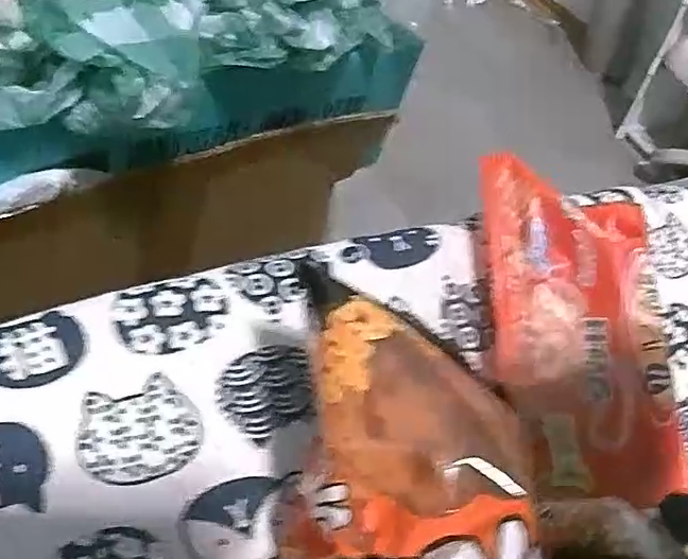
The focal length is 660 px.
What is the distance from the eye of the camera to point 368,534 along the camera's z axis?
14.7 cm

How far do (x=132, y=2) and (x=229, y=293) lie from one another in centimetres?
18.7

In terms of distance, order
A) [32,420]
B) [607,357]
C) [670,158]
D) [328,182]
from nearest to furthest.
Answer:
[32,420]
[607,357]
[328,182]
[670,158]

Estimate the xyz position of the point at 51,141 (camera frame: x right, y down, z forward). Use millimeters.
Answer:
(-149, -81, 320)

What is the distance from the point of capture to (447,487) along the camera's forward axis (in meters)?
0.155

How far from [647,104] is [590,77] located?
0.257 m

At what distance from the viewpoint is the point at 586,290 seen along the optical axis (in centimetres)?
25.8

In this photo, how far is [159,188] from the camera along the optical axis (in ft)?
1.321

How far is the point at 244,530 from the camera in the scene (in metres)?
0.198

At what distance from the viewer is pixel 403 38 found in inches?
17.55

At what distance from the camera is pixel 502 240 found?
268mm

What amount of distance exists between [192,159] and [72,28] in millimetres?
126

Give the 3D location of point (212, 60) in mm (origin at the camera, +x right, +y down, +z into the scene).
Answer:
(-67, -127, 353)

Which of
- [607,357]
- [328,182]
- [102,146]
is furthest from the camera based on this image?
[328,182]

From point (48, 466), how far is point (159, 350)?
56 millimetres

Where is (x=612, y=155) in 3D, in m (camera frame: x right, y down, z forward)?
(0.528, -0.266, 1.192)

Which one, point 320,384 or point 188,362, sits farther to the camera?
point 188,362

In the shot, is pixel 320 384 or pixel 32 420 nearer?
pixel 320 384

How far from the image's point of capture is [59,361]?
20.5 centimetres

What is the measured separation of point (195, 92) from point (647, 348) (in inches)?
9.12

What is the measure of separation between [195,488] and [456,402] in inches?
3.58

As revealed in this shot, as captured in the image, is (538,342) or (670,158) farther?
(670,158)

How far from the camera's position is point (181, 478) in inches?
7.89
